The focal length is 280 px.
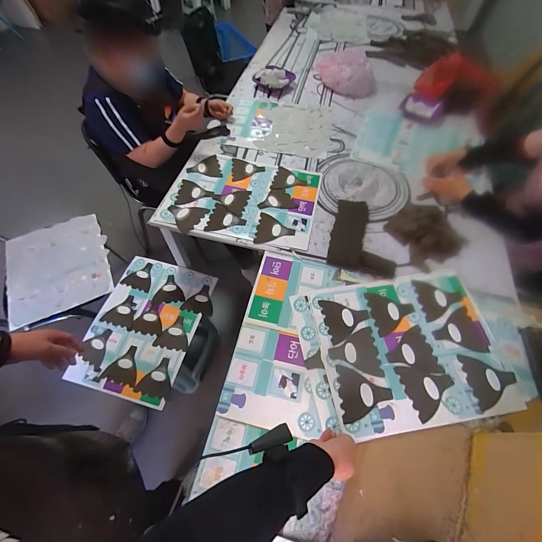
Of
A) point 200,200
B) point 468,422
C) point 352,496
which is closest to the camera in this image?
point 352,496

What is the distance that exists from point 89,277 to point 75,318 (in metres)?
0.169

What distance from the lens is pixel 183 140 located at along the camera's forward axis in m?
1.147

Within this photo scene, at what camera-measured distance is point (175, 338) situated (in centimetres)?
100.1

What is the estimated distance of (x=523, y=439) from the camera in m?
0.489

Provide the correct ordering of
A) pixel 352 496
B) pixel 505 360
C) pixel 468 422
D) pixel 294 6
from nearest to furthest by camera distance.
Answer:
1. pixel 352 496
2. pixel 468 422
3. pixel 505 360
4. pixel 294 6

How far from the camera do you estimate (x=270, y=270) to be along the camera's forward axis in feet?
2.737

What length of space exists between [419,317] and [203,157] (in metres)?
0.977

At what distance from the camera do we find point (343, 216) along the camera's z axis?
3.107ft

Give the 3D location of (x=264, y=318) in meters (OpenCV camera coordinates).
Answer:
(-0.017, 0.131, 0.756)

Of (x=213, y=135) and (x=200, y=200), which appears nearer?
(x=200, y=200)

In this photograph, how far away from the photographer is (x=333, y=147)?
46.22 inches

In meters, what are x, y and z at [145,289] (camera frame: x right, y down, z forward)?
(-0.505, 0.073, 1.110)

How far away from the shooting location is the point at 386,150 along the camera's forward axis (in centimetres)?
117.6

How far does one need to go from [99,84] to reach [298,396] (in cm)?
128.1

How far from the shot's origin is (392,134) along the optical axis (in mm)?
1223

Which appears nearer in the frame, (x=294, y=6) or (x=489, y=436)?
(x=489, y=436)

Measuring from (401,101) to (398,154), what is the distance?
0.431 m

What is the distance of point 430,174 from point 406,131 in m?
0.302

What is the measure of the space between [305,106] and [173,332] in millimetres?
1192

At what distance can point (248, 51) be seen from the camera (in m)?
2.323

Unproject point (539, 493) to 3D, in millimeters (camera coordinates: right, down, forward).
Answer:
(423, 350, 435)
